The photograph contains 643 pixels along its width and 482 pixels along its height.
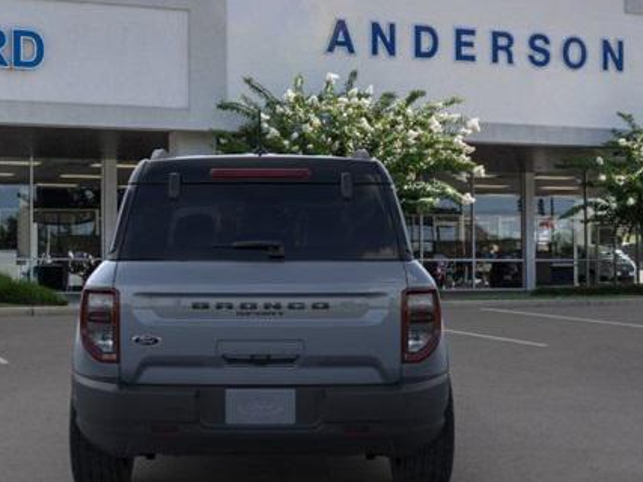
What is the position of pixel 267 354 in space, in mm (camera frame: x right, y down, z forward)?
(-265, 555, 4879)

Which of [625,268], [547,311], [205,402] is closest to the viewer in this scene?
[205,402]

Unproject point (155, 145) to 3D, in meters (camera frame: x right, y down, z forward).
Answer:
(-4.09, -2.36, 24.47)

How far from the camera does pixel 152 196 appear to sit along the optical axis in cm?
530

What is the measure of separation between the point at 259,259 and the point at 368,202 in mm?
699

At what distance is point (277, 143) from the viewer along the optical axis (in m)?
21.6

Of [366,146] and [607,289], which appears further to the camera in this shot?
[607,289]

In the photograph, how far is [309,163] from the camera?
5.39m

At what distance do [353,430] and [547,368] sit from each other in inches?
275

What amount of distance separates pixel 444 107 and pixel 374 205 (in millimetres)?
19037

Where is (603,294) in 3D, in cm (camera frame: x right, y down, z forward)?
(697, 132, 2530)

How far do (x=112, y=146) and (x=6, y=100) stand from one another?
4140 mm

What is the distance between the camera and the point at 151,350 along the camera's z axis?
4.86m

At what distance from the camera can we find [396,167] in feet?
70.9

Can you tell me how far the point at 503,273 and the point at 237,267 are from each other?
2565 centimetres

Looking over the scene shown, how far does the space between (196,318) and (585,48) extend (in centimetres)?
2334

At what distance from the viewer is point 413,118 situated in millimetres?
22259

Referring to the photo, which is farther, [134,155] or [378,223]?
[134,155]

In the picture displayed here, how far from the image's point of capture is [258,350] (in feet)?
16.0

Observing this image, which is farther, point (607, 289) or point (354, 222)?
point (607, 289)

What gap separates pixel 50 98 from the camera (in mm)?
21148

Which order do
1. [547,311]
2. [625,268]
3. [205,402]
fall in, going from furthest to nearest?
[625,268], [547,311], [205,402]

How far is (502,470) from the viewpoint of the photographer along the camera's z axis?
640 cm
